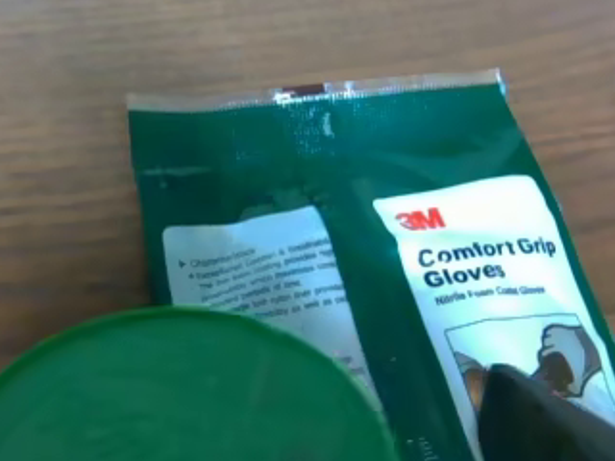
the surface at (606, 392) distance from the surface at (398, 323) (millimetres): 64
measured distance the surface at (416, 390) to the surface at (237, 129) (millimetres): 96
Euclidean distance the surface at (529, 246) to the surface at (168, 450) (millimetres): 165
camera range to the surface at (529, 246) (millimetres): 212
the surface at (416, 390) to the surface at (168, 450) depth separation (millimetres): 106
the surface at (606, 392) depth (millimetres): 197
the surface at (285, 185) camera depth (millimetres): 202
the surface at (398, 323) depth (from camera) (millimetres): 186
